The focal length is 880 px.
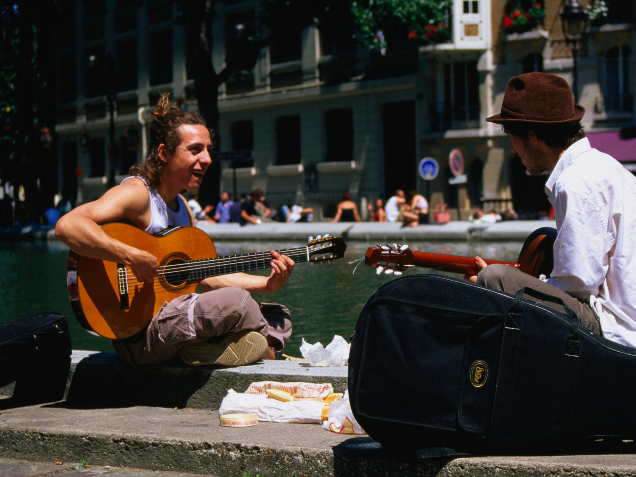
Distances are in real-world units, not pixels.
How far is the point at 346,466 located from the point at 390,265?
1.23 meters

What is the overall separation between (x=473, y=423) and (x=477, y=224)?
20156 mm

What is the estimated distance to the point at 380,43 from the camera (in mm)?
27200

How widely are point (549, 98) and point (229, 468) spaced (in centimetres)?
195

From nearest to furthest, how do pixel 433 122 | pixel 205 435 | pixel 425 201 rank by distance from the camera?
pixel 205 435, pixel 425 201, pixel 433 122

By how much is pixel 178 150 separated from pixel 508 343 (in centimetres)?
252

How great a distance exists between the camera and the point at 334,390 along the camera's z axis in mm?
4285

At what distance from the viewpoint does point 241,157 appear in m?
26.9

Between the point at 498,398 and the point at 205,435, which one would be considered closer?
the point at 498,398

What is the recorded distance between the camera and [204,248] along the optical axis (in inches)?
194

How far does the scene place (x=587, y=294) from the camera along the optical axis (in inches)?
127

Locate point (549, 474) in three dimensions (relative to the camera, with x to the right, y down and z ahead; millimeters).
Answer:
(757, 772, 2847)

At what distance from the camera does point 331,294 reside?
34.9 ft

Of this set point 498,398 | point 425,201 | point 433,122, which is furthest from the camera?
point 433,122

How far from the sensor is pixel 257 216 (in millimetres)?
28180

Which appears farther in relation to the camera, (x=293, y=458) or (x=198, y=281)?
(x=198, y=281)

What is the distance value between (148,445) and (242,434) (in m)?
0.40

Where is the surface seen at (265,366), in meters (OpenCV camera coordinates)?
(-0.27, 0.67, 4.61)

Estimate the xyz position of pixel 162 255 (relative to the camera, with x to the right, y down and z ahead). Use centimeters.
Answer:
(-83, 9, 474)

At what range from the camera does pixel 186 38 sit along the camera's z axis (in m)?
39.8

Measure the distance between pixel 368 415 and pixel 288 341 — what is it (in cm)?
379

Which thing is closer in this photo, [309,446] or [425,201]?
[309,446]

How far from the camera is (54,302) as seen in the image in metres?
10.7
